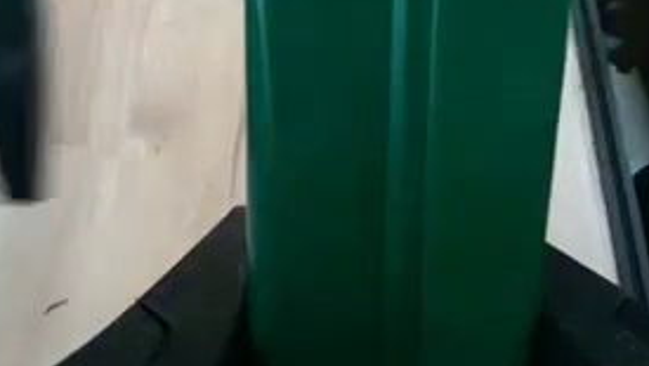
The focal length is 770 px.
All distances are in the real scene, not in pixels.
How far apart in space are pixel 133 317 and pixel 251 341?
12 mm

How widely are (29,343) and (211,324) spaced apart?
0.660 ft

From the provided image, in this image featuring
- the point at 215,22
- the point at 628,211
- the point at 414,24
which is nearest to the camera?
the point at 414,24

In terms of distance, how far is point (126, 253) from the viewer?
27.4cm

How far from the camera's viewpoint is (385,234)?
0.222ft

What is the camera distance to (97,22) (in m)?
0.307

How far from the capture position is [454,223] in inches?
2.66

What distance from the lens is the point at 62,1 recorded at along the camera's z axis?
1.000 ft

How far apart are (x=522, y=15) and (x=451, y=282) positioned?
0.078 feet

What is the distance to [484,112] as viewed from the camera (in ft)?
0.213

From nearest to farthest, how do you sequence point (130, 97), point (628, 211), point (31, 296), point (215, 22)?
point (31, 296) → point (130, 97) → point (215, 22) → point (628, 211)

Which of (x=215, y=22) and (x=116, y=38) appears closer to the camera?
(x=116, y=38)

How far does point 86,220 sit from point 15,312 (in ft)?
0.130

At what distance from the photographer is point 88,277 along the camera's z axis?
265 millimetres

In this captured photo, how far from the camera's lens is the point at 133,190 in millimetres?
285

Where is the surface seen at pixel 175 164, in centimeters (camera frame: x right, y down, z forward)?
(-5.8, -0.8, 29.7)

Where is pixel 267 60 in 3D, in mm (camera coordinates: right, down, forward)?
(-5, -10, 63)

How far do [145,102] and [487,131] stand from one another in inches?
9.94

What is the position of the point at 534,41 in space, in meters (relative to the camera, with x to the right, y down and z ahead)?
(0.017, -0.012, 0.064)

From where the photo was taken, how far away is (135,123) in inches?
11.65

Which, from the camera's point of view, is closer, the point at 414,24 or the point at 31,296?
the point at 414,24

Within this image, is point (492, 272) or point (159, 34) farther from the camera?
point (159, 34)
